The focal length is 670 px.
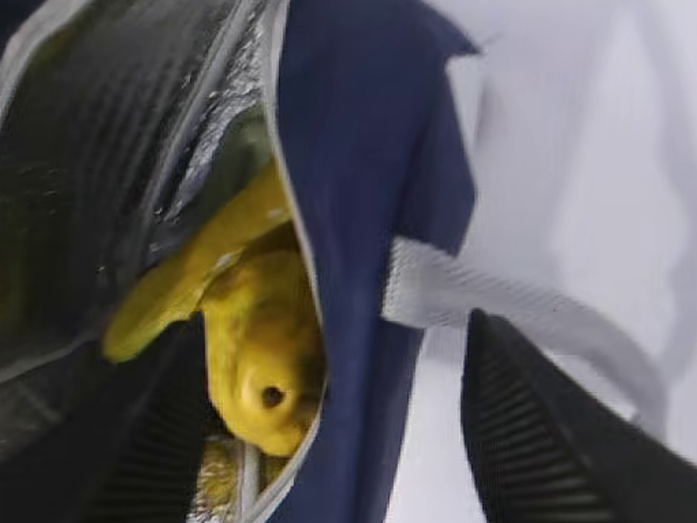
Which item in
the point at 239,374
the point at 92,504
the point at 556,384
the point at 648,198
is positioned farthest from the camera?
the point at 648,198

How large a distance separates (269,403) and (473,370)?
116 millimetres

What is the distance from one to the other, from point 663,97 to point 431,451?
207 mm

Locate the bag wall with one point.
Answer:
[369, 191]

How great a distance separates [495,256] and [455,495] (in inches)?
4.68

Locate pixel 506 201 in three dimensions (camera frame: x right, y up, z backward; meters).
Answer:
(0.081, 0.031, -0.345)

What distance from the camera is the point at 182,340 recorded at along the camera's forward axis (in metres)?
0.106

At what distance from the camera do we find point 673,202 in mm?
317

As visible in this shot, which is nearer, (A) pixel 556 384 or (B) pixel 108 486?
(B) pixel 108 486

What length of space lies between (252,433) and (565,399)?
15.1 cm

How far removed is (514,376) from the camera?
0.315ft

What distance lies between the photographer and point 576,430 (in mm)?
83

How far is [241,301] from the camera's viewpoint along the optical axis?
22.9 cm

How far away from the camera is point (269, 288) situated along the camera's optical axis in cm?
22.9

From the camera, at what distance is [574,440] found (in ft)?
0.265

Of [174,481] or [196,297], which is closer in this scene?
[174,481]

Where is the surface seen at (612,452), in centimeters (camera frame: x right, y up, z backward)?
(3.0, -2.2, -7.9)

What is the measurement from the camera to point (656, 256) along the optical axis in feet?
1.035
